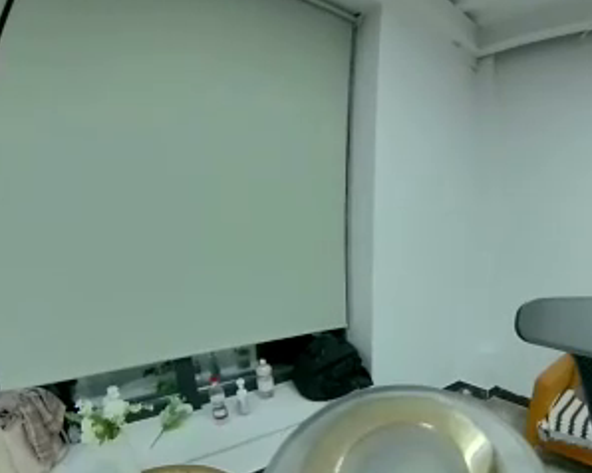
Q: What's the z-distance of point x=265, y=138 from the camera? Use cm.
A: approximately 160.7 centimeters
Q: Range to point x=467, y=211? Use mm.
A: approximately 2030 millimeters
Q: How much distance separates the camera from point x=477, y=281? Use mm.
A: approximately 2028 millimeters
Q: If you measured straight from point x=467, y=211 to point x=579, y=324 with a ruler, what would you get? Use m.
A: approximately 2.244 meters
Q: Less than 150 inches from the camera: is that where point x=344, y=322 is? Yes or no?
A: yes
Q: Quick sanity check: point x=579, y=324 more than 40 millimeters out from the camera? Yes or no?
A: yes
